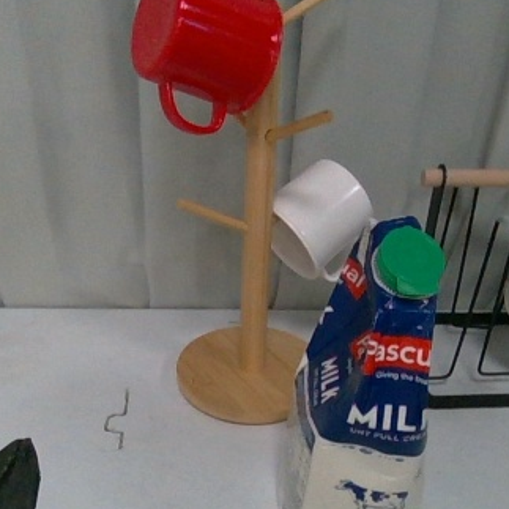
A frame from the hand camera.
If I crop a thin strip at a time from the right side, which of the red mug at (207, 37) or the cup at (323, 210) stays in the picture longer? the red mug
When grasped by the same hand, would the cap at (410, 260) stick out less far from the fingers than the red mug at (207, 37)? yes
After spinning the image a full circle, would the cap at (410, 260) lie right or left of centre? right
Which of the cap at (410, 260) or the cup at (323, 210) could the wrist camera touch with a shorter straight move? the cap
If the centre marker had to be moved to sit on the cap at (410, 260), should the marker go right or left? right
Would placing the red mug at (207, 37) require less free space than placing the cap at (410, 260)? no
